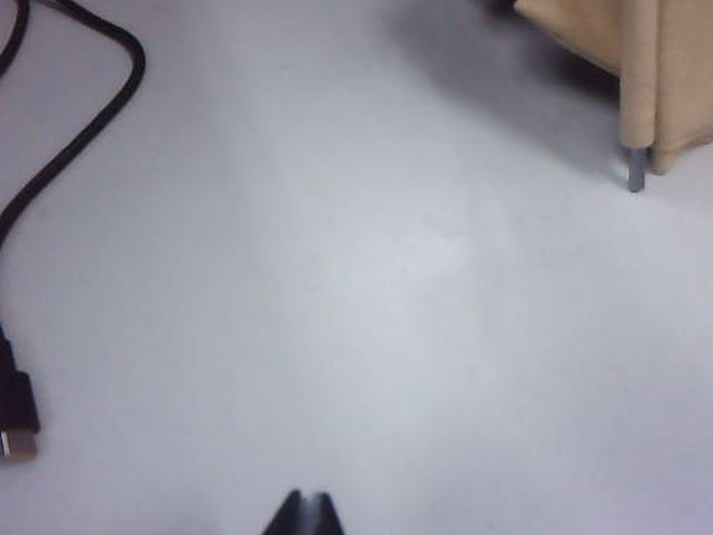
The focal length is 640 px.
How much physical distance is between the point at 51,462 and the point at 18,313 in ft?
0.155

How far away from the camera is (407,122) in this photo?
0.235m

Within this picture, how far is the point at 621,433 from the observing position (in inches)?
6.58

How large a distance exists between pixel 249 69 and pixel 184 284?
102 millimetres

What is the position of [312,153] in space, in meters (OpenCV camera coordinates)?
(-0.016, -0.040, 0.224)

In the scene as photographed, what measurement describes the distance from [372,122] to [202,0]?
104 mm

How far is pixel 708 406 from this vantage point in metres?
0.172

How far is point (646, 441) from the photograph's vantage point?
166mm

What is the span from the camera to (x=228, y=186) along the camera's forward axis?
215 millimetres

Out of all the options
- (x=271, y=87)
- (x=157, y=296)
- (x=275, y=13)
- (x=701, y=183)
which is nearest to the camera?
(x=157, y=296)

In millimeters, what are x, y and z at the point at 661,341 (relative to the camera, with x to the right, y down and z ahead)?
(88, 21, 183)

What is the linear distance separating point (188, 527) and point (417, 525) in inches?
2.11

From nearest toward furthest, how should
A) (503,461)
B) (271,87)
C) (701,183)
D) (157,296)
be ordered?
1. (503,461)
2. (157,296)
3. (701,183)
4. (271,87)

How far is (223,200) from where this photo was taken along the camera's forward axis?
0.211 m

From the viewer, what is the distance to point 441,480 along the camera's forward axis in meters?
0.159

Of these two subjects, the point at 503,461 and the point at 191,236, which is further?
the point at 191,236

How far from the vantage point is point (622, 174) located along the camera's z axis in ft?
0.726

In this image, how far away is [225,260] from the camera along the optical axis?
19.7 centimetres

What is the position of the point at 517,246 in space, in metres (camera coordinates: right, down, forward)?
(0.051, -0.007, 0.202)

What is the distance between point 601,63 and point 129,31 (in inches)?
7.29

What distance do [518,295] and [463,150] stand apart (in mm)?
62

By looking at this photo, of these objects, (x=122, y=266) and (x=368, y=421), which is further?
(x=122, y=266)
